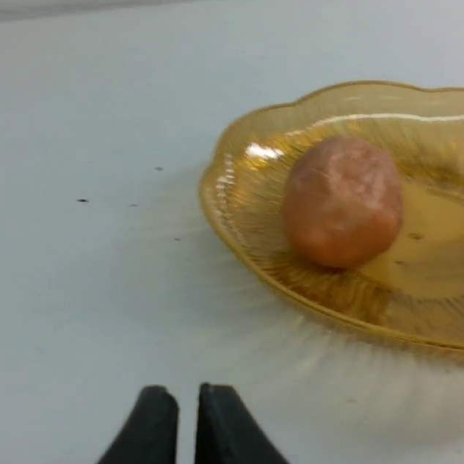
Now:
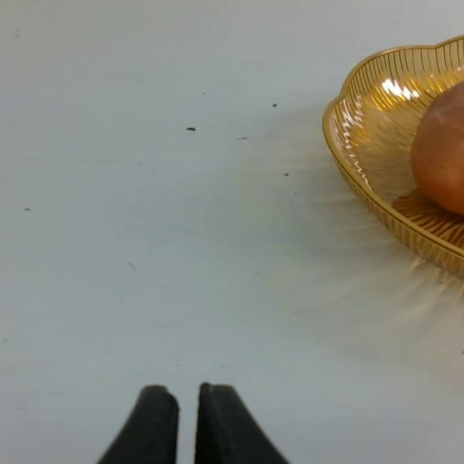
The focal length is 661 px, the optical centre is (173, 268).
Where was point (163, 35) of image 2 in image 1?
[43, 106]
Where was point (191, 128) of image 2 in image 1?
[82, 200]
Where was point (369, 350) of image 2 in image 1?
[265, 413]
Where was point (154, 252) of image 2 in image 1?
[52, 338]
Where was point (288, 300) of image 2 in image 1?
[186, 372]
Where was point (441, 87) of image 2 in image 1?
[306, 141]
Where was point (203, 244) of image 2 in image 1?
[99, 324]
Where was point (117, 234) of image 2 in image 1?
[13, 324]
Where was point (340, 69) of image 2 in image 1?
[215, 127]
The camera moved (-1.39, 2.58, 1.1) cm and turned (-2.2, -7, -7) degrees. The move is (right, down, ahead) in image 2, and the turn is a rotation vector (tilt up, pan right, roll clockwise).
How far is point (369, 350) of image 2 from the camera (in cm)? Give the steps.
Match in image 1: (265, 413)
Lens distortion: small
With the camera's turn undone = (265, 413) rotated by (2.2, 7, 7) degrees = (331, 405)
Shift in y = 405 - 350 = 55 px
Pixels from centre = 405 - 268 = 137 px
Depth = (focal length * move down - pixels from centre * move ahead) / shift = (661 * 2.58 - 137 * 1.1) / 55 = (1705.38 - 150.7) / 55 = 1554.68 / 55 = 28.3 cm
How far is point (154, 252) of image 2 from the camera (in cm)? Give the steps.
Match in image 1: (52, 338)
Lens distortion: small
With the camera's turn undone = (52, 338) rotated by (2.2, 7, 7) degrees = (128, 301)
Shift in y = 301 - 252 = 49 px
Pixels from centre = 301 - 268 = 33 px
Depth = (focal length * move down - pixels from centre * move ahead) / shift = (661 * 2.58 - 33 * 1.1) / 49 = (1705.38 - 36.3) / 49 = 1669.08 / 49 = 34.1 cm
